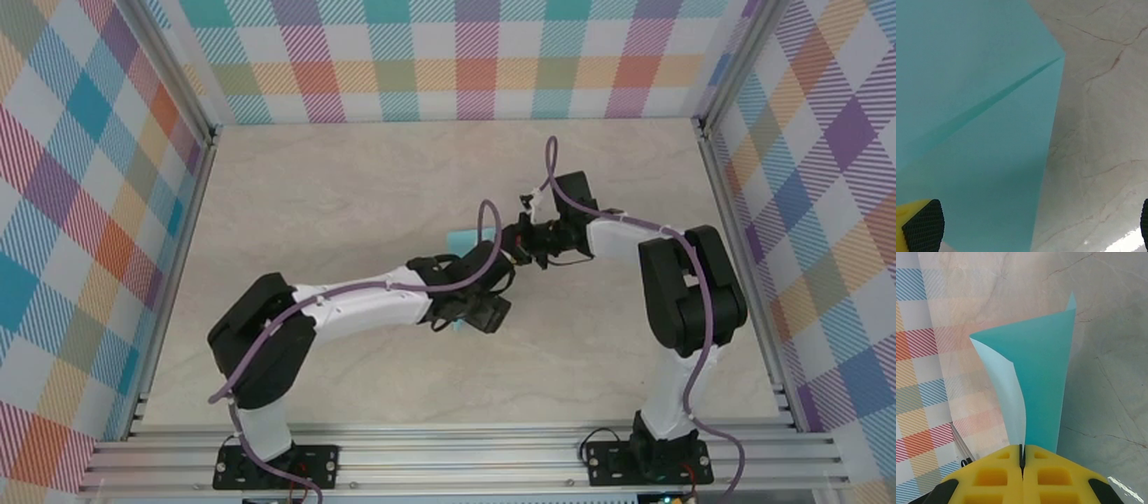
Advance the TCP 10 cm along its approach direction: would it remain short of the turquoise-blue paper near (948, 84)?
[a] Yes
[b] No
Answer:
[b]
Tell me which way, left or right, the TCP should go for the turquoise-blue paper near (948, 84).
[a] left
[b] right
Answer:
[a]
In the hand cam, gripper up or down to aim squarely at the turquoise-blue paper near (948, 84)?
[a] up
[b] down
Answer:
[a]
